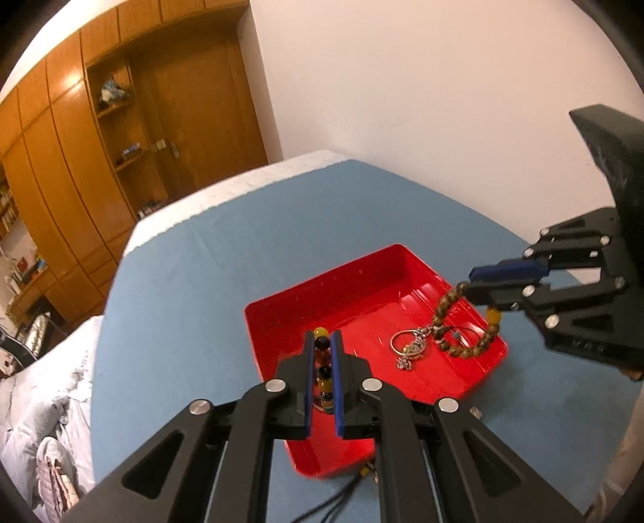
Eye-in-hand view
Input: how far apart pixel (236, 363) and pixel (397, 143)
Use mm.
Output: 811 mm
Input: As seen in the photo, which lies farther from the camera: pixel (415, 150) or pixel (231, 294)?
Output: pixel (415, 150)
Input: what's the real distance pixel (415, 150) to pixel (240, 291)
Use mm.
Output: 676 mm
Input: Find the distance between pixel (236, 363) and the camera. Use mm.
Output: 325 mm
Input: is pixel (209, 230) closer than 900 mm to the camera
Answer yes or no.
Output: yes
